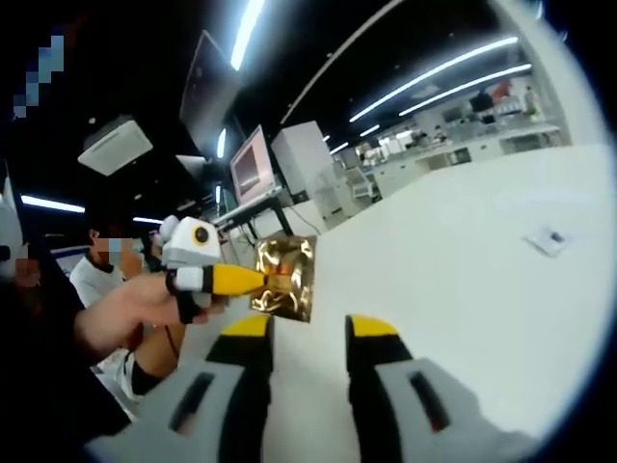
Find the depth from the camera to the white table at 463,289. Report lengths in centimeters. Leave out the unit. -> 15.1
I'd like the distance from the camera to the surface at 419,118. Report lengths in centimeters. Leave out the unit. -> 410.3
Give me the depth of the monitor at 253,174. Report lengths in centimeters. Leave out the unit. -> 74.9
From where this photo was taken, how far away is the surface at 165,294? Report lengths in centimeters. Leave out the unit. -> 19.1
